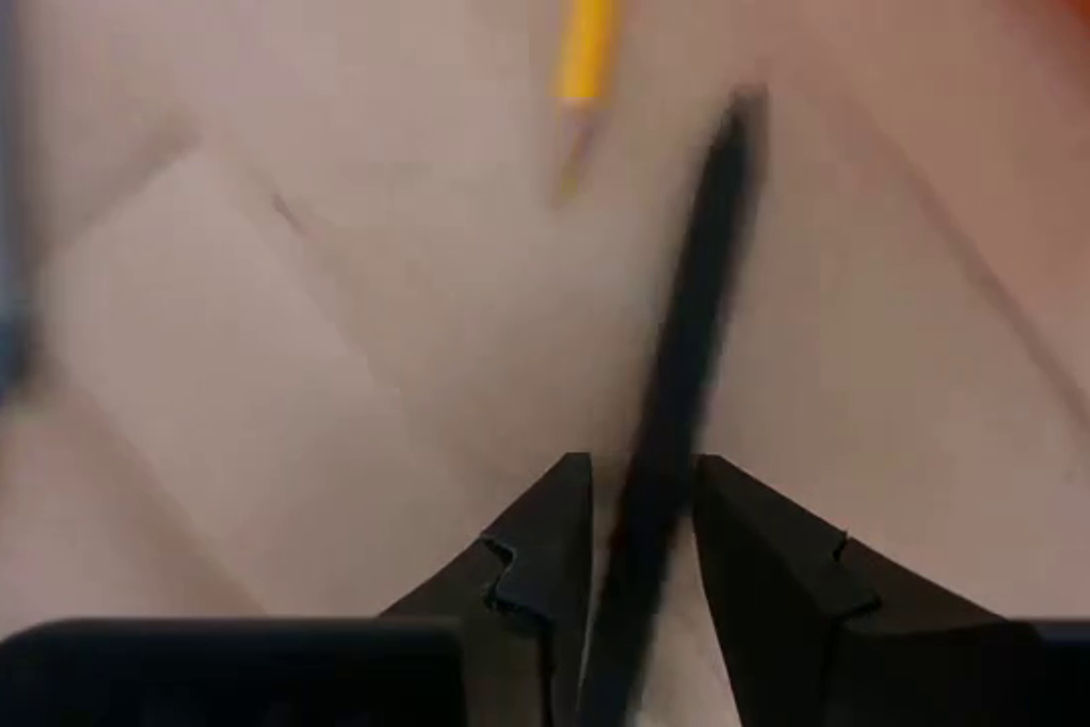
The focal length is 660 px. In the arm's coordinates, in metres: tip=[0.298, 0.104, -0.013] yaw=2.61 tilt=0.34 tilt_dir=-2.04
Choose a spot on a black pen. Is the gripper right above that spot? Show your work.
Black pen: pixel (685, 303)
Going straight down, the gripper lands at: (654, 479)
Error right in the picture ≈ 0.005 m
Error up in the picture ≈ 0.029 m
Picture right, in the arm's axes = (cos(yaw), sin(yaw)) = (cos(2.61), sin(2.61)) = (-0.862, 0.507)
Picture up, in the arm's axes = (-sin(yaw), cos(yaw)) = (-0.507, -0.862)
Move = error right × picture right + error up × picture up = 0.005 × (-0.862, 0.507) + 0.029 × (-0.507, -0.862) = (-0.019, -0.022) m
Target = tip + move = (0.298, 0.104) + (-0.019, -0.022) = (0.279, 0.082) m
Length of the move = √((-0.019)² + (-0.022)²) = 0.029 m
Lined up (within 0.02 m)? 0.029 ≥ 0.02, so no
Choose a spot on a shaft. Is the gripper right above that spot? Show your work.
Shaft: pixel (652, 465)
Going straight down, the gripper lands at: (654, 479)
Error right in the picture ≈ 0.000 m
Error up in the picture ≈ 0.002 m
Picture right, in the arm's axes = (cos(yaw), sin(yaw)) = (cos(2.61), sin(2.61)) = (-0.862, 0.507)
Picture up, in the arm's axes = (-sin(yaw), cos(yaw)) = (-0.507, -0.862)
Move = error right × picture right + error up × picture up = 0.000 × (-0.862, 0.507) + 0.002 × (-0.507, -0.862) = (-0.001, -0.002) m
Target = tip + move = (0.298, 0.104) + (-0.001, -0.002) = (0.297, 0.102) m
Length of the move = √((-0.001)² + (-0.002)²) = 0.002 m
Lined up (within 0.02 m)? 0.002 < 0.02, so yes
